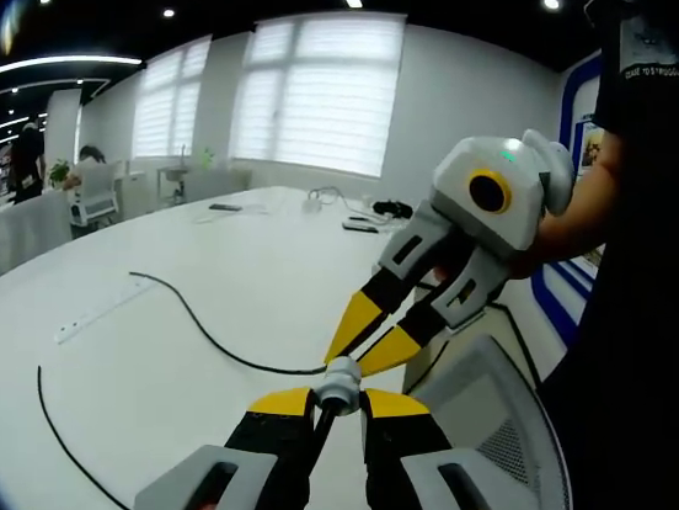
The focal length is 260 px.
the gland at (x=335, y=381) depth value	0.105 m
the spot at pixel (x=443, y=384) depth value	0.297 m
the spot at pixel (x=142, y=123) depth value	3.036 m
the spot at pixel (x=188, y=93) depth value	2.666 m
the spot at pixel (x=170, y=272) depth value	0.577 m
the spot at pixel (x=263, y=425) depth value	0.070 m
